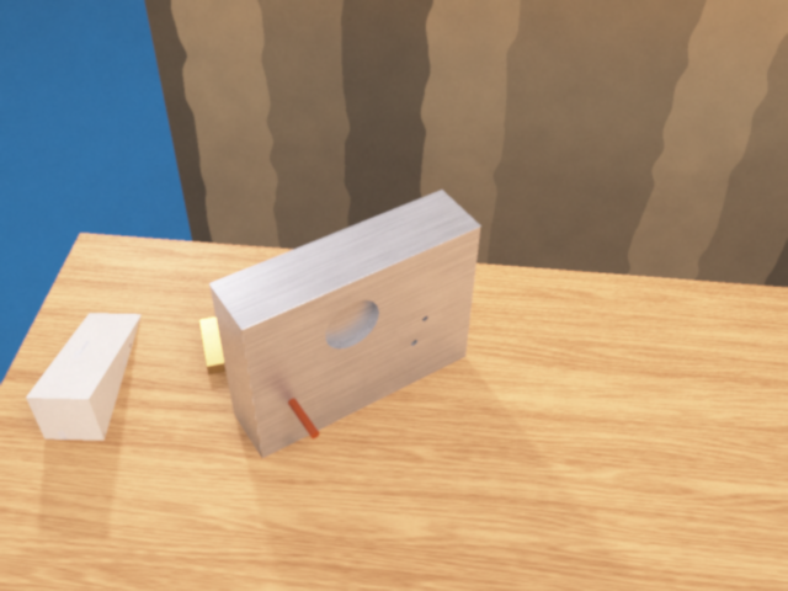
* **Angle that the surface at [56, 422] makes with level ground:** 90°
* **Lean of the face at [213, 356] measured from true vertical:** 90°
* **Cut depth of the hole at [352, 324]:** 9 millimeters
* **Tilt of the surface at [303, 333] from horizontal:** 90°
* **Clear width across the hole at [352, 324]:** 48 millimeters
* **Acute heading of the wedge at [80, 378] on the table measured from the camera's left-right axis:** 89°
